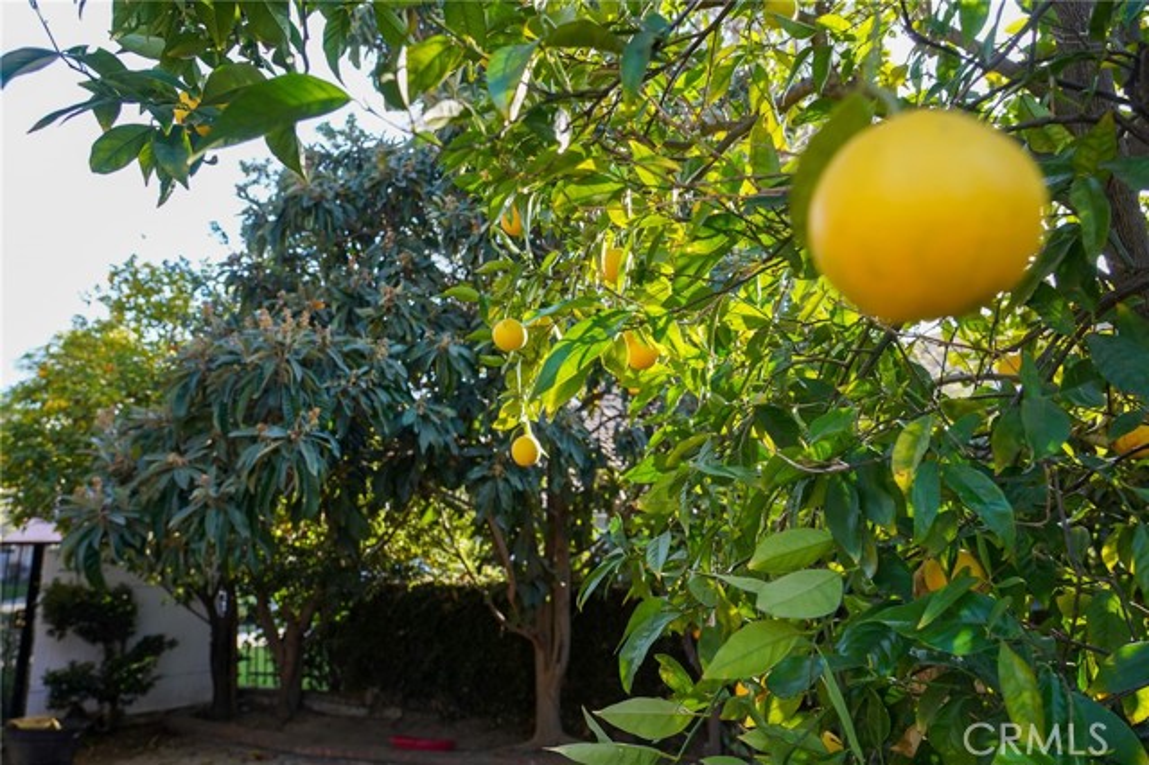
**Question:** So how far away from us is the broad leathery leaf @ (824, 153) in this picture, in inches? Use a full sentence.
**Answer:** Seen from the camera, the broad leathery leaf @ (824, 153) lies at a depth of 17.4 in.

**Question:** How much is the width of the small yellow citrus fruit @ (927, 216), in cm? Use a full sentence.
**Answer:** The real width of the small yellow citrus fruit @ (927, 216) is roughly 6.5 cm.

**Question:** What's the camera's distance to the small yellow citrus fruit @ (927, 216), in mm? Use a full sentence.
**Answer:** The camera sees the small yellow citrus fruit @ (927, 216) at a depth of 432 mm.

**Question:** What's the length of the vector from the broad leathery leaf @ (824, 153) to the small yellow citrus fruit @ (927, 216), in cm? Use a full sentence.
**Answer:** Going straight from the broad leathery leaf @ (824, 153) to the small yellow citrus fruit @ (927, 216) covers 3.9 cm.

